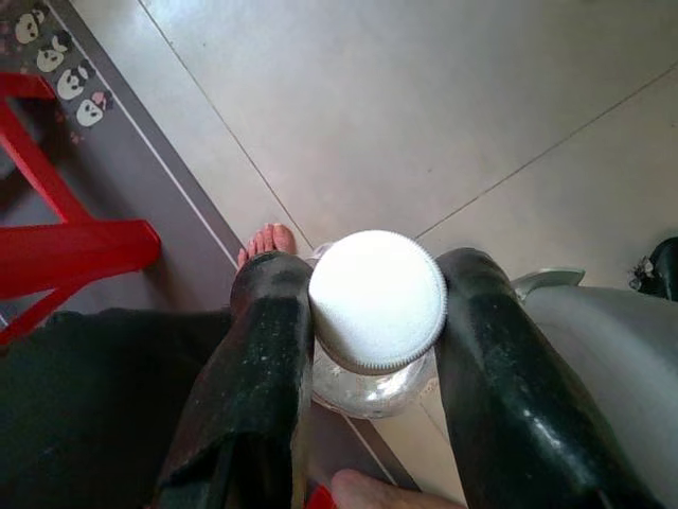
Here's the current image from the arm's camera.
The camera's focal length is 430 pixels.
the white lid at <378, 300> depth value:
8.2 cm
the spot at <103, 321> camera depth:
27.5 cm
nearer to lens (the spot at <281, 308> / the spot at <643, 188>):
The spot at <281, 308>
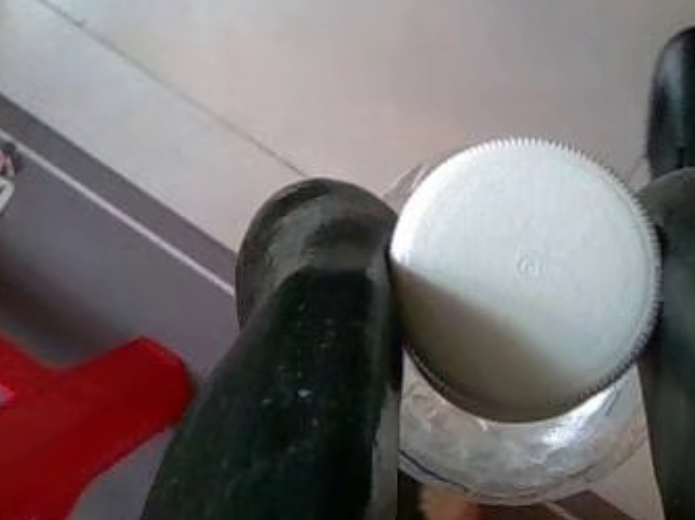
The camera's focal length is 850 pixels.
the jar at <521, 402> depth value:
8.1 cm
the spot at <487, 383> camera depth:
8.1 cm
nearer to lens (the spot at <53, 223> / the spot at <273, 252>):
The spot at <273, 252>
